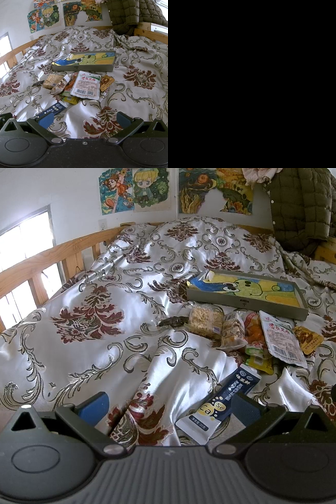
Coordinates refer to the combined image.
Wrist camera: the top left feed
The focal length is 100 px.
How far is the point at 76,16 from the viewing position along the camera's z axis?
1.106m

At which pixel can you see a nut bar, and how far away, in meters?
(61, 86), 0.365 meters

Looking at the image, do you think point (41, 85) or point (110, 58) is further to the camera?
point (110, 58)

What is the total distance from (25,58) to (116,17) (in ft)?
3.252

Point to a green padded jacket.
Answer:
(129,14)

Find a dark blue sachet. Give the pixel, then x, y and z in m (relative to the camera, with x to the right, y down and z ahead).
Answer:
(55, 109), at (-0.094, 0.083, 0.304)

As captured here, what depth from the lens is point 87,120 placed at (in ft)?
0.779

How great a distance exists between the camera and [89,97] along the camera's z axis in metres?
0.312

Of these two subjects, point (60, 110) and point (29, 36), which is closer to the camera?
point (60, 110)

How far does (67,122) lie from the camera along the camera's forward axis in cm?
23.5

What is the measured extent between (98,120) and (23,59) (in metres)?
0.704

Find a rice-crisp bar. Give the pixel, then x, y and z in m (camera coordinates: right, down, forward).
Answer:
[52, 80], at (-0.146, -0.015, 0.433)

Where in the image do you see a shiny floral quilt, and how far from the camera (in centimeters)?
[142, 77], 35.9 centimeters

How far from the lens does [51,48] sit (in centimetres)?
80.6

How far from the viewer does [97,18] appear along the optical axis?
1.119 metres

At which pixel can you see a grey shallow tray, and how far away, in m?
(84, 68), 0.487 m

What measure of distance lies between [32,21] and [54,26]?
38.9 centimetres

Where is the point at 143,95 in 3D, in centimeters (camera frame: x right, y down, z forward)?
(20.7, 3.7, 28.8)

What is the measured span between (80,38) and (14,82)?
0.687 metres

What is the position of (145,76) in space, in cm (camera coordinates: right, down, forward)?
(26.1, -3.3, 35.4)

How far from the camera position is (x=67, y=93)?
13.53 inches

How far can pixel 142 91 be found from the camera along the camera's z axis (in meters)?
0.311

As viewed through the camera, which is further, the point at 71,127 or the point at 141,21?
the point at 141,21
